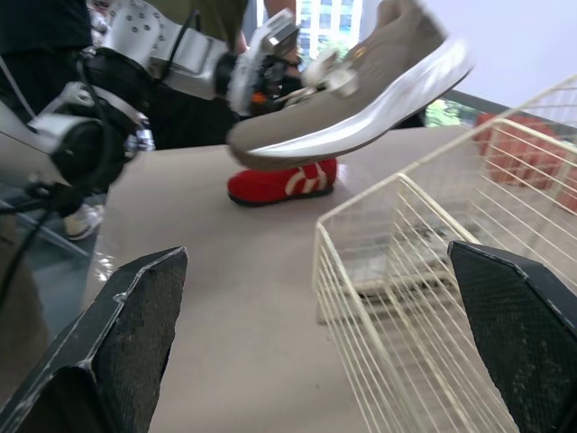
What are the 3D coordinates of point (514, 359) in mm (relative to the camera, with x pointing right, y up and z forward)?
(47, -29, 72)

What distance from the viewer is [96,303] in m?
0.067

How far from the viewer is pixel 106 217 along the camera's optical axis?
1.448 feet

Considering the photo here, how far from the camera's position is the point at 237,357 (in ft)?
0.917

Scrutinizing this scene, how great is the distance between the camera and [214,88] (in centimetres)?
38.1

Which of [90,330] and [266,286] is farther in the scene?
[266,286]

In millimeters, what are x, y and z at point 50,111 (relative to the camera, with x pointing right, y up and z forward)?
(-215, 97, 317)

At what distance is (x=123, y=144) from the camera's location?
13.11 inches

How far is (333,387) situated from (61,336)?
23.6cm

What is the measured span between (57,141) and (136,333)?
0.945 ft

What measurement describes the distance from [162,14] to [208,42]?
0.164ft

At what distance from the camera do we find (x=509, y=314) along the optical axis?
0.073 m

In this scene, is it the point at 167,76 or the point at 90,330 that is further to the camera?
the point at 167,76

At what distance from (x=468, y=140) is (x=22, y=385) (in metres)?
0.252

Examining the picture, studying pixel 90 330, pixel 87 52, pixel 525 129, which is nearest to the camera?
pixel 90 330

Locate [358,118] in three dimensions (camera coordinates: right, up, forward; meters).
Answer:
(0.051, 0.072, 0.256)

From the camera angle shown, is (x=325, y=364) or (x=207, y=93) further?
(x=207, y=93)

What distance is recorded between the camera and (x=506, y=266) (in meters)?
0.075

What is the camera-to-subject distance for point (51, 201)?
30.0cm

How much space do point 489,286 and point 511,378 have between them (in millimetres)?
20

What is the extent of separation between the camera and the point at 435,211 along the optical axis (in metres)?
0.204

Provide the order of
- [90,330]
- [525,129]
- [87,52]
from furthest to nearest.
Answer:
[87,52], [525,129], [90,330]

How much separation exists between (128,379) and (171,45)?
1.191 ft
